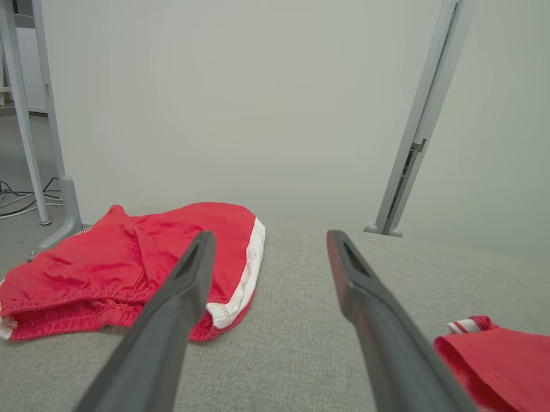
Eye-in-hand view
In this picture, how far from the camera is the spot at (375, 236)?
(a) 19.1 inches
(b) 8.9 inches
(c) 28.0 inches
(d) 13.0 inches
a
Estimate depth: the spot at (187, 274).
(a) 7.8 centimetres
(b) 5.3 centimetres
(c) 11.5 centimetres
a
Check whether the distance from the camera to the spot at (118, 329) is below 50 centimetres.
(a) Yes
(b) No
a
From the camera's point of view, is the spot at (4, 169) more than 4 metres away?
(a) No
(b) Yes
a
